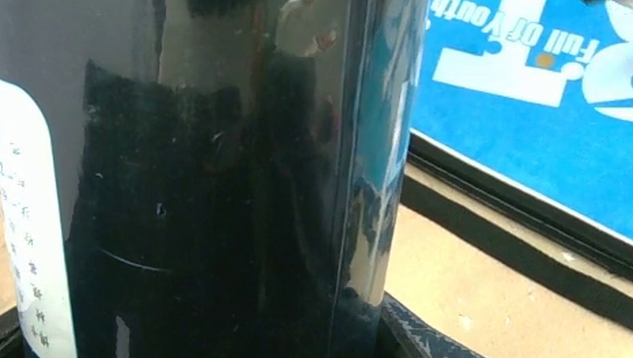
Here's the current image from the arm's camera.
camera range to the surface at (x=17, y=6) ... 6 centimeters
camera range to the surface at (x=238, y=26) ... 6 centimeters
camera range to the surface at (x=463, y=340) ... 35 centimeters
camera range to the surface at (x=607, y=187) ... 37 centimeters
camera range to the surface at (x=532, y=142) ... 39 centimeters
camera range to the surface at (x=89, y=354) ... 8 centimeters
